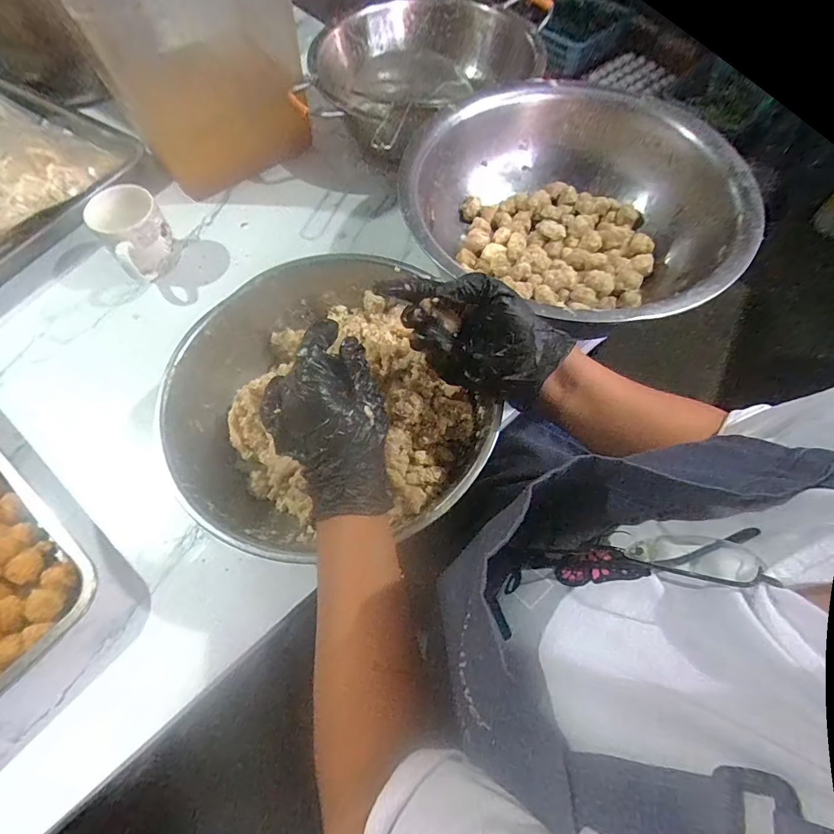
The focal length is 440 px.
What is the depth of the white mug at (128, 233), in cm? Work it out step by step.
Endpoints: (100, 191), (167, 268)
True span ≈ 13.6 cm
Span in pixels = sqrt((167 - 100)^2 + (268 - 191)^2) = 102 px
Depth = focal length * true span / span in pixels = 440 * 13.6 / 102 = 58.7 cm
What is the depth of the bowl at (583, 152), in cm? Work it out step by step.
Endpoints: (400, 208), (765, 208)
True span ≈ 47.3 cm
Span in pixels = 765 - 400 = 365 px
Depth = focal length * true span / span in pixels = 440 * 47.3 / 365 = 57.0 cm
